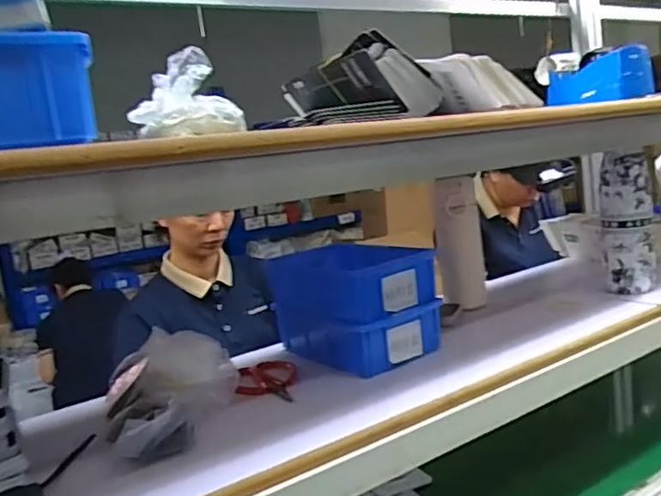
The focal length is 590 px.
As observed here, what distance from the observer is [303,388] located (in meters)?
0.63

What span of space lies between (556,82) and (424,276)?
0.62 metres

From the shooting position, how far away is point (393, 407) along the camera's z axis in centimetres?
63.0

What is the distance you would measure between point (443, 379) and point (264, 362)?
0.21 meters

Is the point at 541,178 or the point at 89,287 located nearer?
the point at 541,178

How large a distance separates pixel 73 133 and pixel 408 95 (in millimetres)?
326

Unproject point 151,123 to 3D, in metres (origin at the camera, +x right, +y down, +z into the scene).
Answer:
(-0.129, -0.090, 0.426)

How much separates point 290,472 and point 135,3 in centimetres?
59.6

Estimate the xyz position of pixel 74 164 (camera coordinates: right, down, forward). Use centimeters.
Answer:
(-14.8, -4.8, 34.1)

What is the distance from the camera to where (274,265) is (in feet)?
2.53

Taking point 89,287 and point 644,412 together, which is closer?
point 644,412

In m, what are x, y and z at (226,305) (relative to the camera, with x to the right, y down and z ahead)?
(-0.228, 0.125, 1.291)

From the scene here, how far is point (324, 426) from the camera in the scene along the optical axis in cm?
60.0

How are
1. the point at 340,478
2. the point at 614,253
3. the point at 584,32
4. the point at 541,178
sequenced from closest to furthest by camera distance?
the point at 340,478 < the point at 614,253 < the point at 584,32 < the point at 541,178

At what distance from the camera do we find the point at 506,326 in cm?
79.5

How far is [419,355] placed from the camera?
2.248 feet

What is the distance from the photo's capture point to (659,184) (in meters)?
2.17

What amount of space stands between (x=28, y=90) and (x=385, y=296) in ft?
1.36

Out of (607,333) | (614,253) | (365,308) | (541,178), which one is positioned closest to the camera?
(365,308)

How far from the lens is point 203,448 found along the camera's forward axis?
0.54 meters

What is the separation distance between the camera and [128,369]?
1.844ft

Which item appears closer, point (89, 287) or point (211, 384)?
point (211, 384)

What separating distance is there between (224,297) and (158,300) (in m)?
0.14
